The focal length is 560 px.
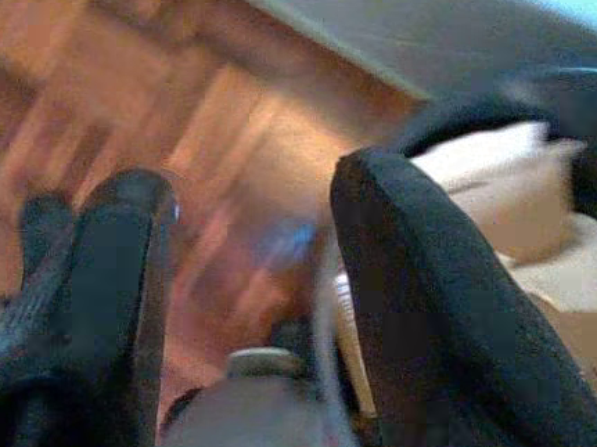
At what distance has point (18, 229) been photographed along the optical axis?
0.663m

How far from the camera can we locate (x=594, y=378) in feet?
1.501

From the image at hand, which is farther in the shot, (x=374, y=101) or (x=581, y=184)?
(x=374, y=101)

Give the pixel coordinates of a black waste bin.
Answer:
(590, 96)

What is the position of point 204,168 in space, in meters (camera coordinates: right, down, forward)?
(-0.110, -0.065, 0.660)

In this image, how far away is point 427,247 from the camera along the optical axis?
0.227 feet

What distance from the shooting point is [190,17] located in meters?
0.648

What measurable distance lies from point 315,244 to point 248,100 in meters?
0.183

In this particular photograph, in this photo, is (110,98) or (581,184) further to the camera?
(110,98)

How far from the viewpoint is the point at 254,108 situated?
0.653 meters

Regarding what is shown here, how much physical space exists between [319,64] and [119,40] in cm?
23.4

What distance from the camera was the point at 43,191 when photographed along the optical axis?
66.5 centimetres

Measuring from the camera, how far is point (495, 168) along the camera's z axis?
45.8cm

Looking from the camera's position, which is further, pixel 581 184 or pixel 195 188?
pixel 195 188

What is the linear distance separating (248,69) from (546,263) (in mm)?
373

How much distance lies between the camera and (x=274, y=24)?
64.5 centimetres

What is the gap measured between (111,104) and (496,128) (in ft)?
1.419

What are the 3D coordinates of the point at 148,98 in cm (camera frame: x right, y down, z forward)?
(-17.5, -14.6, 65.6)
